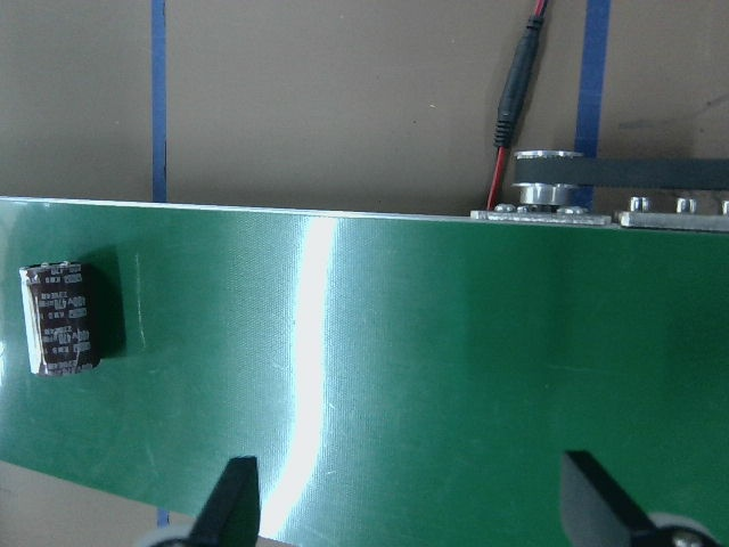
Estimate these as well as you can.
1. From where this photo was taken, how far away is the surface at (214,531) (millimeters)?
The camera is 110 mm from the surface at (214,531).
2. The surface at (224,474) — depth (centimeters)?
Around 13.4 cm.
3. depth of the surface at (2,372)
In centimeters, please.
29.4 cm, roughly.
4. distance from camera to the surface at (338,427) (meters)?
I'd estimate 0.228 m.
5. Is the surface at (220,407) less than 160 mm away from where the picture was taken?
no
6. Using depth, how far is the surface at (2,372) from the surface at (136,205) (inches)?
Looks like 5.4 in.
